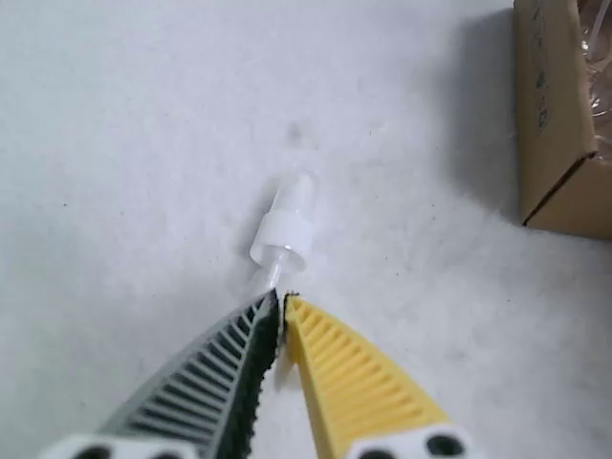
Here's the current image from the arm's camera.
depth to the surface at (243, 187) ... 19.6 centimeters
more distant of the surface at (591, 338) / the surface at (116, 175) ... the surface at (116, 175)
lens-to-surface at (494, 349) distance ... 16.0 centimeters
